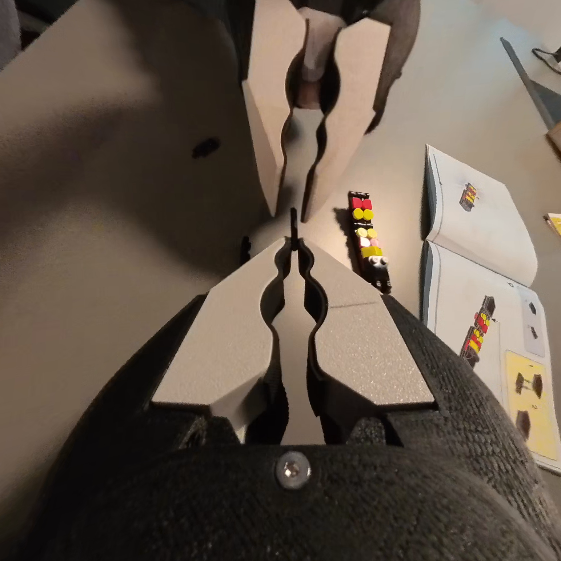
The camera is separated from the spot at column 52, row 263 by 14.8 centimetres.
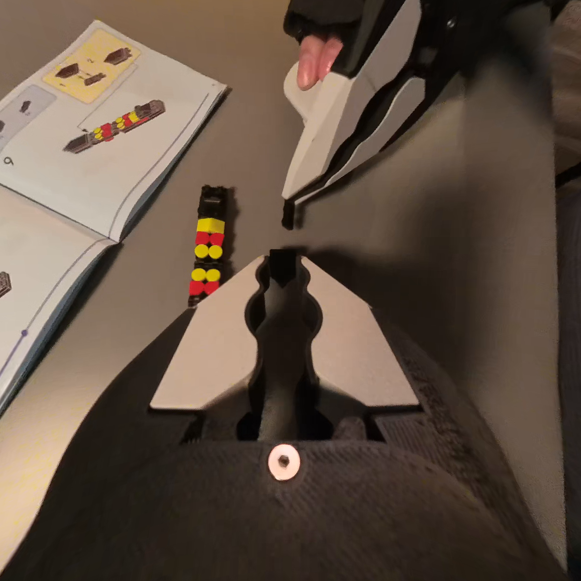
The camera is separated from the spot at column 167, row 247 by 16.0 centimetres.
